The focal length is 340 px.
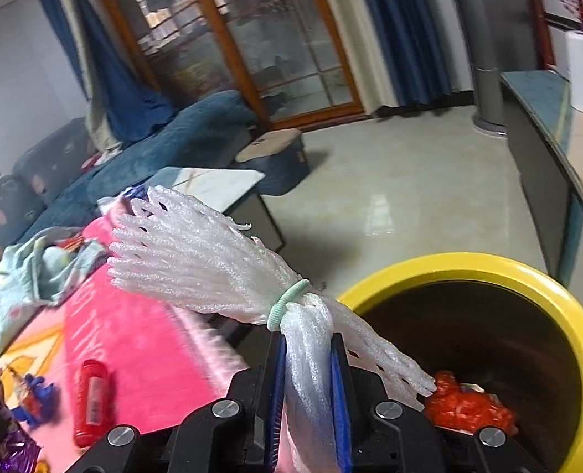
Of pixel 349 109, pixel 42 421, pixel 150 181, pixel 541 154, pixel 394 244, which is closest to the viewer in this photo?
pixel 42 421

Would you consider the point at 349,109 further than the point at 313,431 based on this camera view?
Yes

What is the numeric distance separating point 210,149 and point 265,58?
2.870 ft

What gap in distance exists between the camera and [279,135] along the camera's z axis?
168.8 cm

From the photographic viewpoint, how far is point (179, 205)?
0.425 ft

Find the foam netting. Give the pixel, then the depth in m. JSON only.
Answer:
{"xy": [221, 265], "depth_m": 0.120}

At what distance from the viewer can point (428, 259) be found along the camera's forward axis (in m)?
0.314

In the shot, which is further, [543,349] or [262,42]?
[262,42]

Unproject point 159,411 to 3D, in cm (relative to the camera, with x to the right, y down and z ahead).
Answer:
(-11.1, 14.1, 23.8)

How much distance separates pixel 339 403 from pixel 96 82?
2.790m

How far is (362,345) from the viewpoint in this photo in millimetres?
126

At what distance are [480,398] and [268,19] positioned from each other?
241.8 cm

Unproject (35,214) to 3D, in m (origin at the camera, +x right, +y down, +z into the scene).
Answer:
(-2.074, -0.215, 2.179)

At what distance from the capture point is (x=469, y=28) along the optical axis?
117.8 cm

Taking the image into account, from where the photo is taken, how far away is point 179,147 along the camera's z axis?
171.2cm

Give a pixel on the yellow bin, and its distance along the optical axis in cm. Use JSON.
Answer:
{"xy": [581, 323], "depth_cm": 19.2}

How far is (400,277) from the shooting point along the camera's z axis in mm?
316

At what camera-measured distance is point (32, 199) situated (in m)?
2.179

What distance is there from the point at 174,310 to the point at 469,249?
913 millimetres
